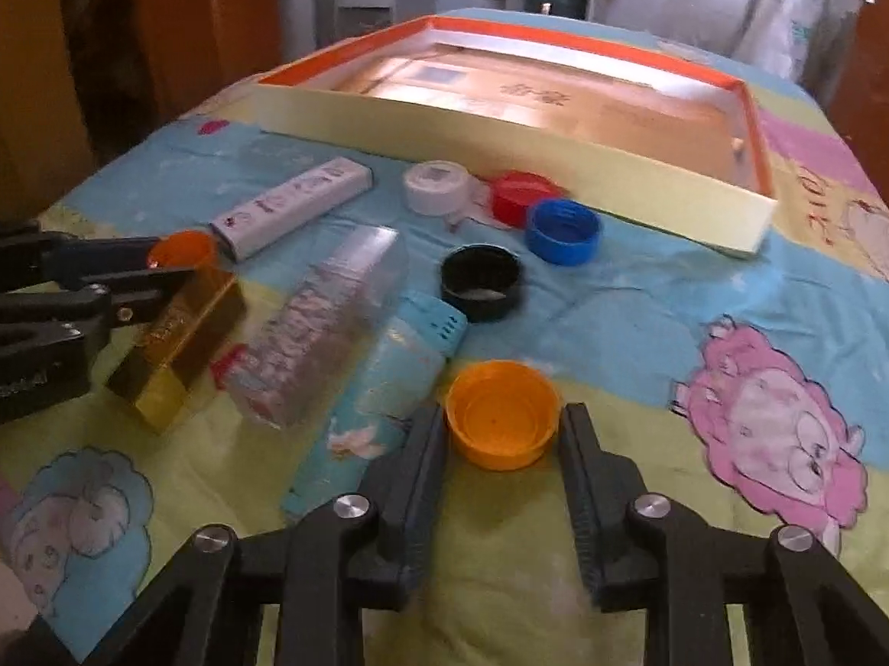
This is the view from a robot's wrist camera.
### What width must the gripper clear to close on the white cap seen at (436, 185) (cm)? Reply in plain English.
Approximately 2.9 centimeters.

### Identify whichever of the red cap seen at (517, 189) and the orange cap seen at (504, 406) lies farther from the camera. Reply in plain English.
My answer is the red cap.

### Depth estimate for the white cap seen at (436, 185), please. (Unit: cm) Reply in plain English.
It's about 19.9 centimeters away.

